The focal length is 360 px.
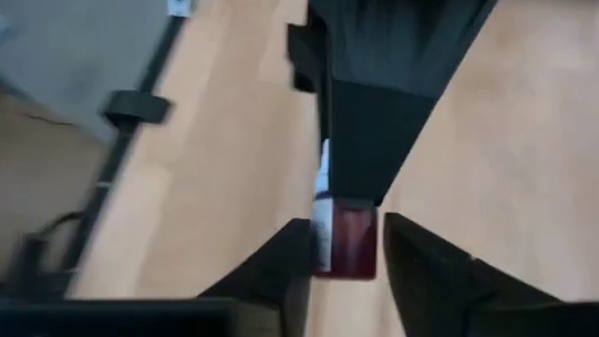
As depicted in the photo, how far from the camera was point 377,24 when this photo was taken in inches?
3.38

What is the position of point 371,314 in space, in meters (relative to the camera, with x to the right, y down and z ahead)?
(0.050, 0.101, 0.247)

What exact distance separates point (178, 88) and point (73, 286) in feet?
0.596

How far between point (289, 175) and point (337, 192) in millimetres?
202

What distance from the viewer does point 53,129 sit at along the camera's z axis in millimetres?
546

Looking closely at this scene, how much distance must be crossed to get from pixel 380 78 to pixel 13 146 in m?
0.621

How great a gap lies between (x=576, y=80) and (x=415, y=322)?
34.8cm

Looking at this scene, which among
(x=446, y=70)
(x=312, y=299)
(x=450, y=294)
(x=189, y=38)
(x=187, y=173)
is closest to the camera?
(x=450, y=294)

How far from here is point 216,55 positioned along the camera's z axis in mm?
347

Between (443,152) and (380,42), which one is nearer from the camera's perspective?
(380,42)

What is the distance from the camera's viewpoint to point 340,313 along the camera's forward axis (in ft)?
0.814

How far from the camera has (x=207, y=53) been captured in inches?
13.73

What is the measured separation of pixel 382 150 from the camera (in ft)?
0.290

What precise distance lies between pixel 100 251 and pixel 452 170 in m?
0.282

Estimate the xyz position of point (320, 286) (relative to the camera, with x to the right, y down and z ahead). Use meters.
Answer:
(0.015, 0.084, 0.256)

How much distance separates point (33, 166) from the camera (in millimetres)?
510

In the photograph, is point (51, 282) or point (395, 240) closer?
point (395, 240)

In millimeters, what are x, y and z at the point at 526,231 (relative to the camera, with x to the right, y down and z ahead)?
(172, 48, 264)

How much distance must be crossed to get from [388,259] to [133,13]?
63.23 inches

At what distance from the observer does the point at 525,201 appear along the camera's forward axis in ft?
0.896

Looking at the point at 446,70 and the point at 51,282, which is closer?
the point at 446,70

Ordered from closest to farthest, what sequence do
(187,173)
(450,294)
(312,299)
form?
(450,294), (312,299), (187,173)

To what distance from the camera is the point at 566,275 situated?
0.818 ft
